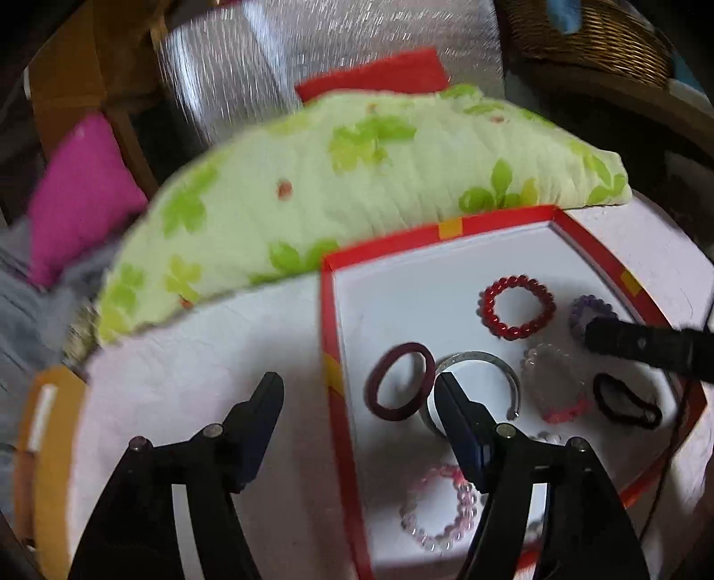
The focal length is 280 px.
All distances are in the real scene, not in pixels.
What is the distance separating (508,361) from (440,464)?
0.083m

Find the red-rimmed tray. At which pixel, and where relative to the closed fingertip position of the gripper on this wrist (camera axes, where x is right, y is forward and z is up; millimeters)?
[328,312], offset (-21, 78, 30)

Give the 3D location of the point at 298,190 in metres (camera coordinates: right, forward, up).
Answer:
(-0.057, 0.248, 0.113)

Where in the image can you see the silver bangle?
(488, 358)

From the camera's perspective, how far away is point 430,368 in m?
0.175

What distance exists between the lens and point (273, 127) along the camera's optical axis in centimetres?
31.2

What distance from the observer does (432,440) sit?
146 mm

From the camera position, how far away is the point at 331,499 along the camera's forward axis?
0.138m

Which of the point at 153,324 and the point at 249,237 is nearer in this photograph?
the point at 249,237

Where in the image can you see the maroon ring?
(400, 382)

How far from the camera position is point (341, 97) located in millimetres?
379

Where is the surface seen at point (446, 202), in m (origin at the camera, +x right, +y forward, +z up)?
(0.090, 0.249, 0.103)

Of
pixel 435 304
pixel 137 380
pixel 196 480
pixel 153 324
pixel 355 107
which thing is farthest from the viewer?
pixel 355 107

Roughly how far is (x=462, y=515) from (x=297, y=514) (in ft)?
0.325

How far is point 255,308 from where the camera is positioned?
272 millimetres

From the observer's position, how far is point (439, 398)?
11.2cm

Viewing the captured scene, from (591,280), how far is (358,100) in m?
0.437

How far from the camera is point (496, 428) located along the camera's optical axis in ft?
0.247

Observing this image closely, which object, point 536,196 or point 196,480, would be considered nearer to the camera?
point 196,480

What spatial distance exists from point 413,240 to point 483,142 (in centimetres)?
14.0
